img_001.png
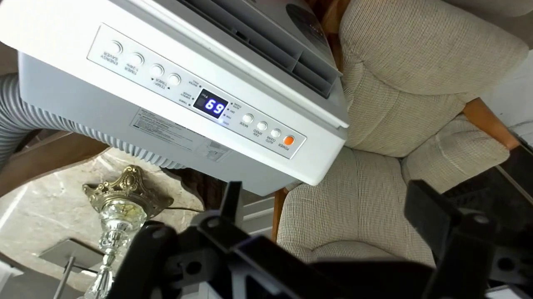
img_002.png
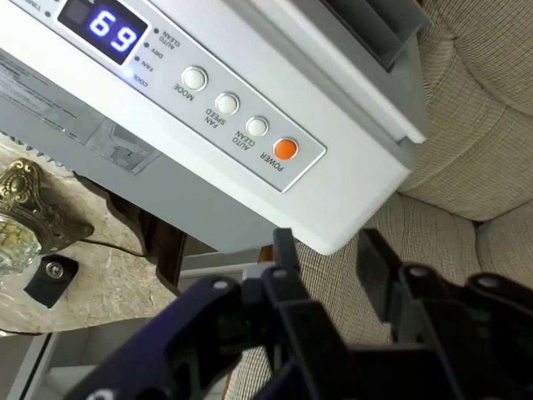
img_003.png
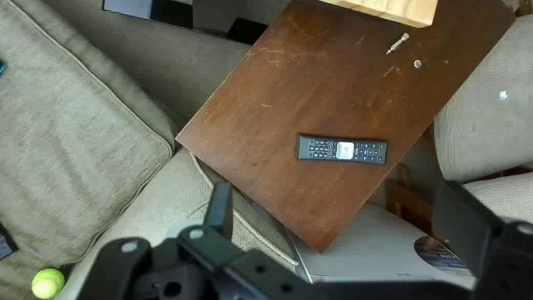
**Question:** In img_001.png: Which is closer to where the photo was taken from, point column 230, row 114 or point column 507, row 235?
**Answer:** It's point column 507, row 235.

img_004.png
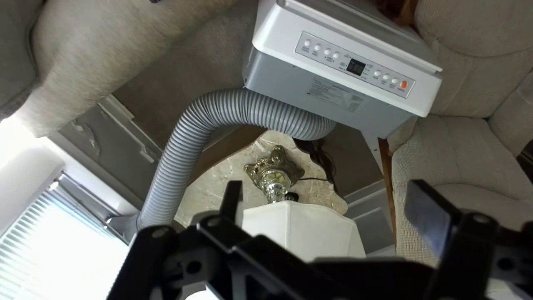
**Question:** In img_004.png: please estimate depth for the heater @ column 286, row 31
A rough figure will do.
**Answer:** It's about 68 cm away.

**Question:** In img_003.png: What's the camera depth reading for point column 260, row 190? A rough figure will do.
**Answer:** About 78 cm.

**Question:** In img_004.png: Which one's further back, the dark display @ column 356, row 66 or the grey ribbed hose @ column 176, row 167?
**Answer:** It's the grey ribbed hose.

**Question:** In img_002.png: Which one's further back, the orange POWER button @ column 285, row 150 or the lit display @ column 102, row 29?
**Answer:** That's the orange POWER button.

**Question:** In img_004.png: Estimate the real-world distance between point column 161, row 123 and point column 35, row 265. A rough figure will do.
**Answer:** Just about 93 cm.

